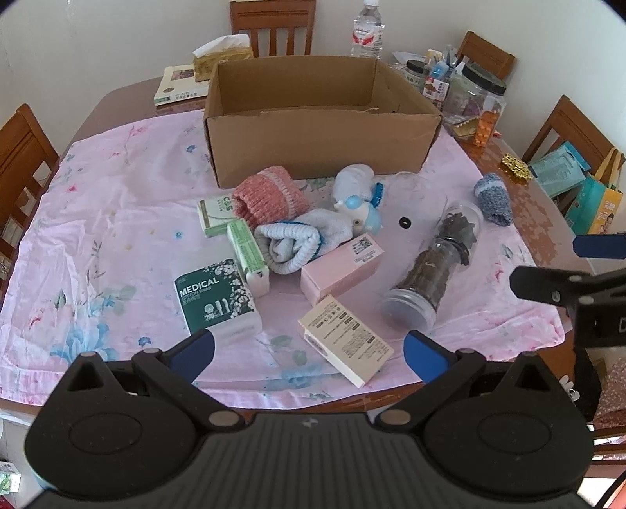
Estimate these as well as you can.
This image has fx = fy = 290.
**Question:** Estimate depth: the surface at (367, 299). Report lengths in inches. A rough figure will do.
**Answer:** 11

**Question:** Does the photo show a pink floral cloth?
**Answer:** Yes

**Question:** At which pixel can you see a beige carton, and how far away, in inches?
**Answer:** (346, 345), 9 inches

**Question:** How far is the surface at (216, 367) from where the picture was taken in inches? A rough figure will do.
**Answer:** 9

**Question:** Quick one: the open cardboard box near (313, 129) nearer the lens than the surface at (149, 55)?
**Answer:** Yes

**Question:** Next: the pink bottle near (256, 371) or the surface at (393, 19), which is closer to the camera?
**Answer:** Not in frame

